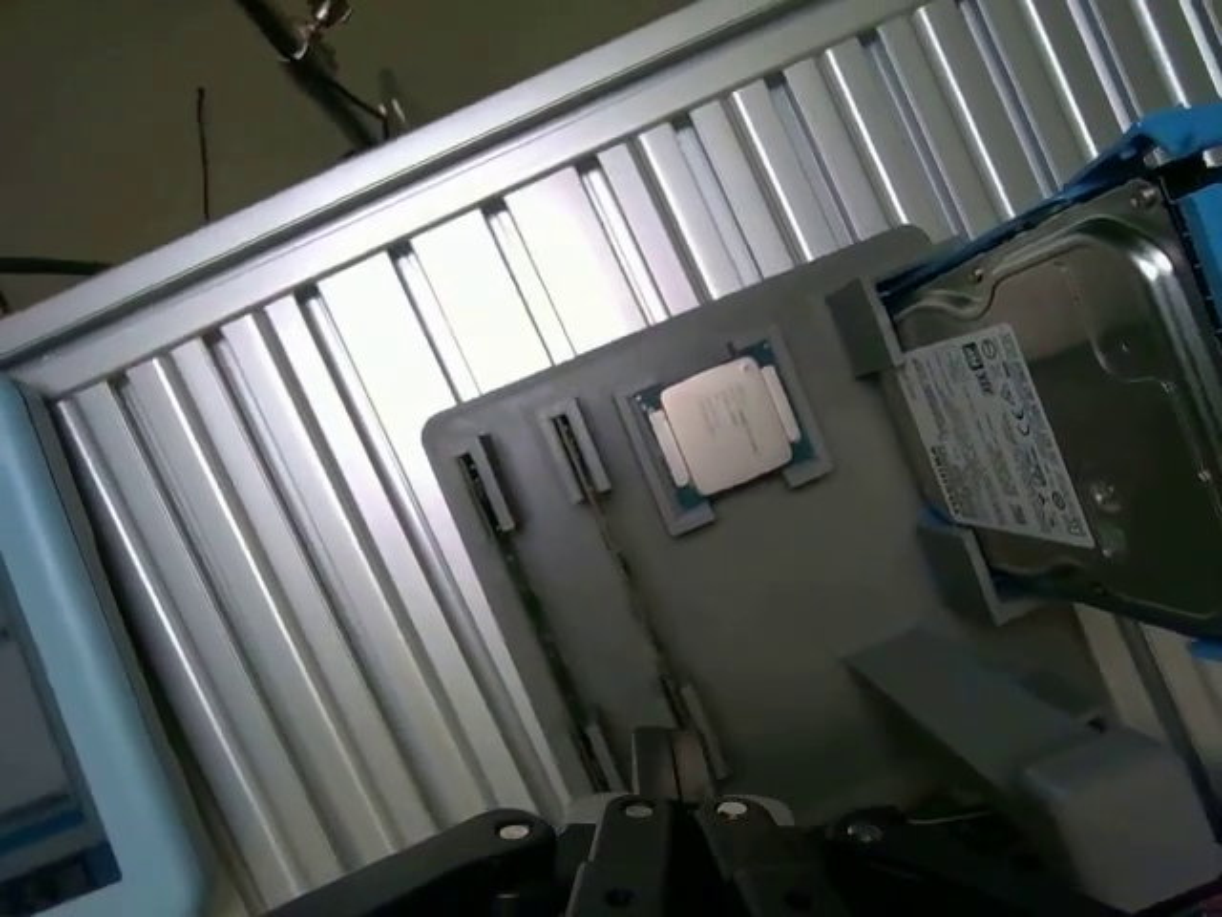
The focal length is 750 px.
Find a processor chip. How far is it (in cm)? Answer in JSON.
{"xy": [726, 426], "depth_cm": 27.1}
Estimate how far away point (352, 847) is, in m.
0.292
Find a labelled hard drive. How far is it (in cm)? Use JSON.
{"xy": [1070, 430], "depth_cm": 18.0}
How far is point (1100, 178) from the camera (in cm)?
15.1
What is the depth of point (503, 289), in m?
0.289
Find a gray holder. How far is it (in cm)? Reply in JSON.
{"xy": [802, 612], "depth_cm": 28.6}
